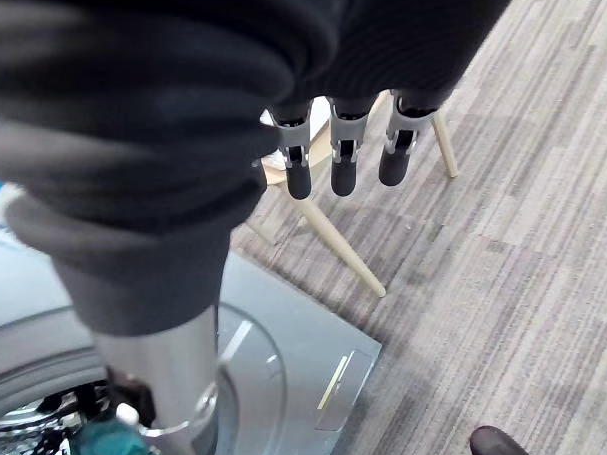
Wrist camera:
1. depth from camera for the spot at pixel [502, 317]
approximately 54.7 cm
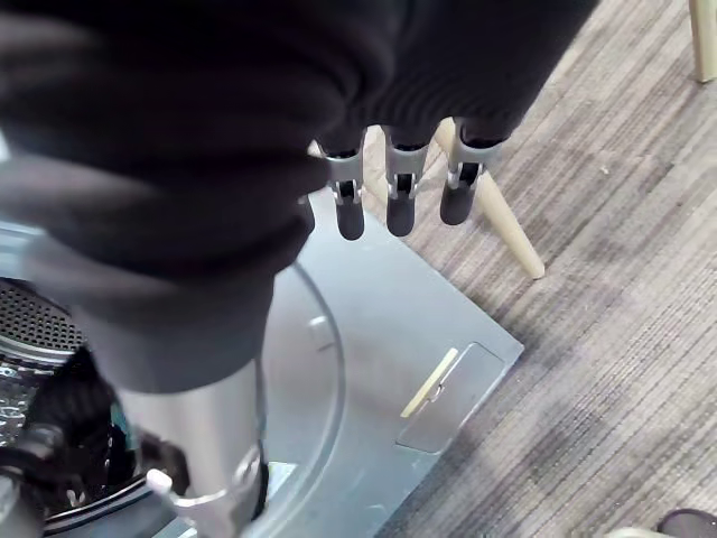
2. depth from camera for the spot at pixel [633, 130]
approximately 47.4 cm
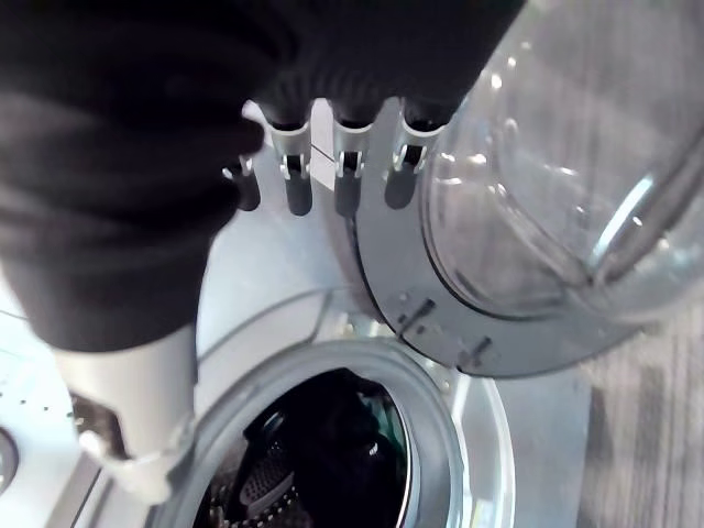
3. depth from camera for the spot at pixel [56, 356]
approximately 6.6 cm
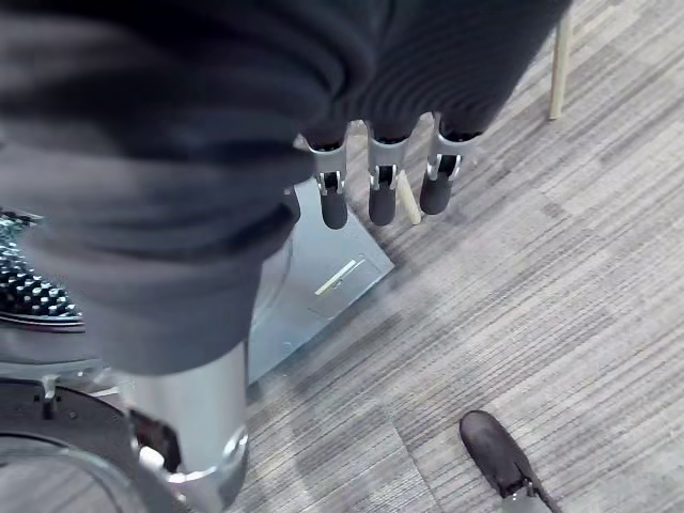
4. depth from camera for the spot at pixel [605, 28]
approximately 66.5 cm
